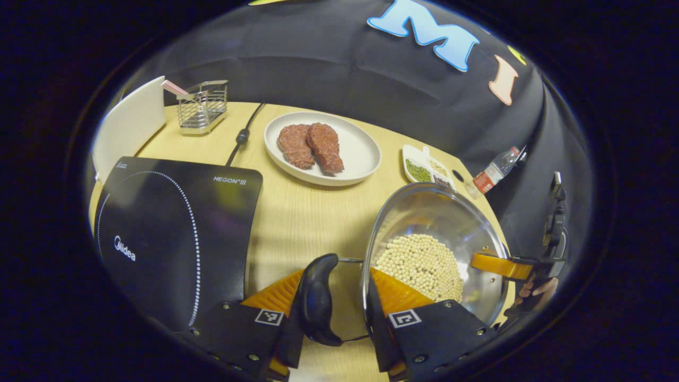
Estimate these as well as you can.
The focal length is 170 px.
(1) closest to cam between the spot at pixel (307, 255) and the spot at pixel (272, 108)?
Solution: the spot at pixel (307, 255)
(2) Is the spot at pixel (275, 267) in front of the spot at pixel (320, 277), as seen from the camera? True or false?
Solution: false
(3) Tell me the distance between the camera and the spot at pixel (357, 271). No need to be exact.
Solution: 17 cm
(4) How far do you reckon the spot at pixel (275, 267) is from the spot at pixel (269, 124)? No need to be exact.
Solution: 24 cm
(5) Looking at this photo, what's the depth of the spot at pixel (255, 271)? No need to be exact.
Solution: 14 cm
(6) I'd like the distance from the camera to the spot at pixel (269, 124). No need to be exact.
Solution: 24 cm
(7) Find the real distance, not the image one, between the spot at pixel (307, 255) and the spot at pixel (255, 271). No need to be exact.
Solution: 6 cm
